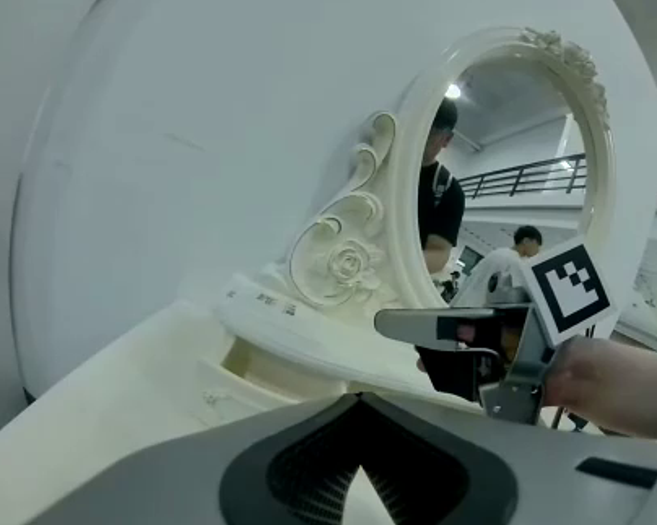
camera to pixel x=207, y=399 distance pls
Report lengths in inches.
8.1 inches

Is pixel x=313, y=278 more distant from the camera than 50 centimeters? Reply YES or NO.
NO

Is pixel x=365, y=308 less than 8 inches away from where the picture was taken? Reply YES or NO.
NO

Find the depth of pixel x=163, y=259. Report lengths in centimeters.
39.6 centimeters

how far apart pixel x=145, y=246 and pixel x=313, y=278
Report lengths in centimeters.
30.9 centimeters

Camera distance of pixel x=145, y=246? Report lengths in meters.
0.392 meters

